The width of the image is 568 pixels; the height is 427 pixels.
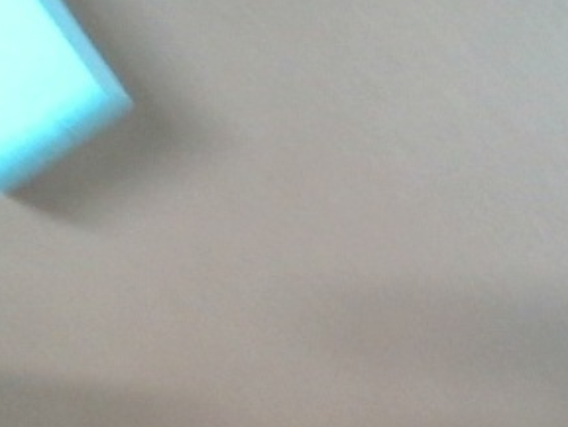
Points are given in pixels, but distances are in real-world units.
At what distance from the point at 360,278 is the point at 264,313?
0.04m

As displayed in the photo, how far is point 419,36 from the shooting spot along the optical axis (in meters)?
0.28

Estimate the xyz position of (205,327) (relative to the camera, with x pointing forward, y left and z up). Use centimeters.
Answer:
(28.7, 3.0, -4.4)

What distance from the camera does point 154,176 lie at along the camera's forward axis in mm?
280

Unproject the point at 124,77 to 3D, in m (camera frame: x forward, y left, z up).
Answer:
(0.276, 0.056, 0.047)

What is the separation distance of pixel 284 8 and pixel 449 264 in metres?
0.11

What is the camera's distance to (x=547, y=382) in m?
0.30

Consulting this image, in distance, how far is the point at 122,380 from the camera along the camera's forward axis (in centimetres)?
28.7

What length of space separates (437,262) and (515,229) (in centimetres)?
3.2

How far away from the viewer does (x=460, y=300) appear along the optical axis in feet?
0.95

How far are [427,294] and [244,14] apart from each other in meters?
0.12

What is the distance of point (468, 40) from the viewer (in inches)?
11.07

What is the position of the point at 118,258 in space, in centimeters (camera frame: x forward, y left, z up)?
(28.3, 6.1, -1.7)

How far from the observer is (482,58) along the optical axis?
282 millimetres

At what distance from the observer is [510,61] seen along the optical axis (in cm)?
28.2

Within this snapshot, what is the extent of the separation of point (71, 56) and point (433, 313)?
6.26 inches

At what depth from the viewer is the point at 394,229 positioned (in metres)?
0.29

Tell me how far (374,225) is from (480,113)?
0.06 metres
